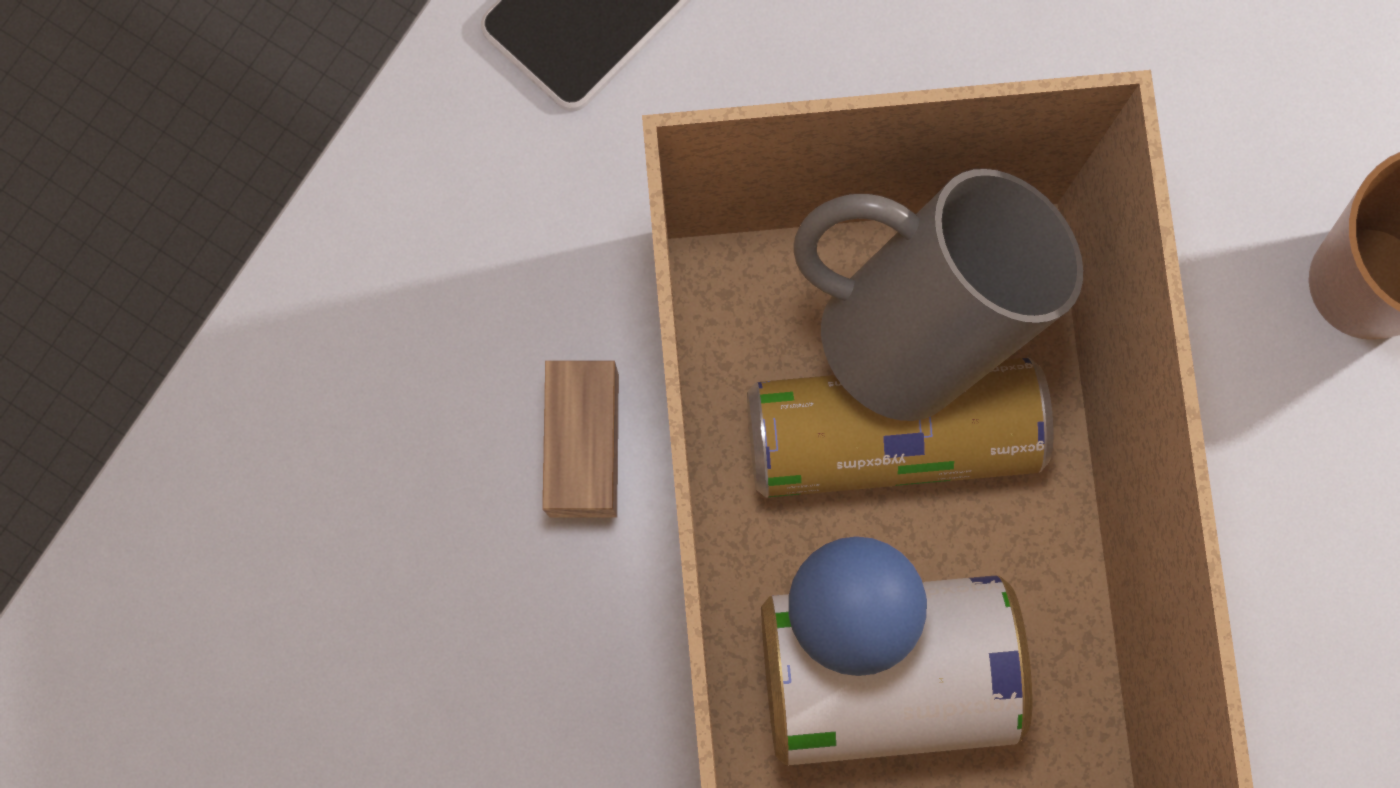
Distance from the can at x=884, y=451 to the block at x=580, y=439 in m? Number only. 0.138
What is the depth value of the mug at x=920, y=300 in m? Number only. 0.698
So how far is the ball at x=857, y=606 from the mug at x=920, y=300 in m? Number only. 0.124
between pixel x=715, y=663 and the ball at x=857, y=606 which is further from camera pixel x=715, y=663
